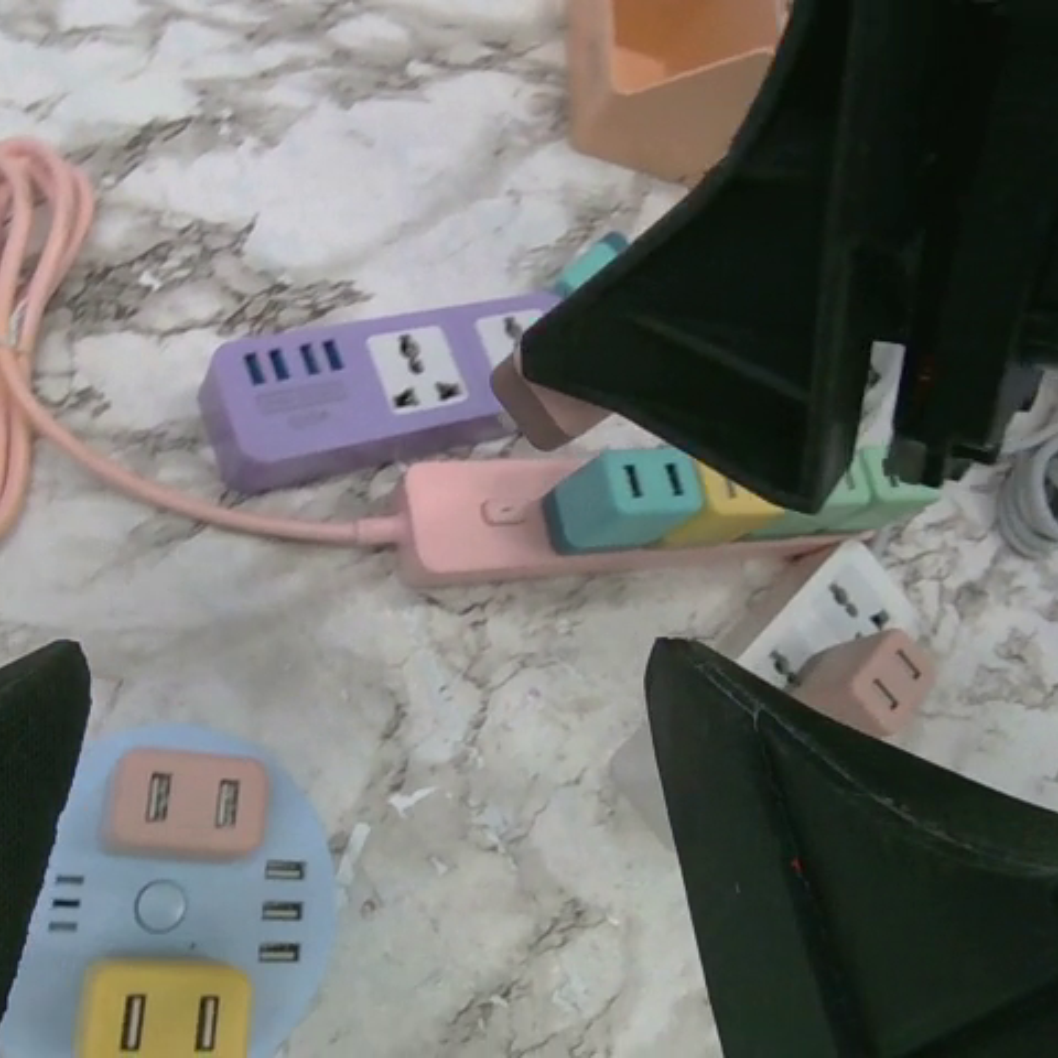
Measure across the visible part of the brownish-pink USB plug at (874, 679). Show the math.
Physical span ≈ 3.8 cm
Edge pixels: (826, 651), (917, 705)
Span in the image = √((917 − 826)² + (705 − 651)²) = 106 px
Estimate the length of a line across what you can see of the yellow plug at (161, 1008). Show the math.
Physical span ≈ 4.1 cm
Edge pixels: (80, 1008), (250, 1008)
Span in the image = 250 − 80 = 170 px
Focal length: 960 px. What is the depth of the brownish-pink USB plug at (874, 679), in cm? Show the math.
Depth = focal length × physical span / span in the image = 960 × 3.8 / 106 = 34.4 cm
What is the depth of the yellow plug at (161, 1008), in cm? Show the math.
Depth = focal length × physical span / span in the image = 960 × 4.1 / 170 = 23.2 cm
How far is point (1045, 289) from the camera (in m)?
0.14
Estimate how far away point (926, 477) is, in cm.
16.7
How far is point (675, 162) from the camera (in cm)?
48.9
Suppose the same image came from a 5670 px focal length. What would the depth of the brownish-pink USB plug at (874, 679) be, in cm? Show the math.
Depth = focal length × physical span / span in the image = 5670 × 3.8 / 106 = 203.3 cm
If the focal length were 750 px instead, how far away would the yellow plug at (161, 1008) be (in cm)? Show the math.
Depth = focal length × physical span / span in the image = 750 × 4.1 / 170 = 18.1 cm
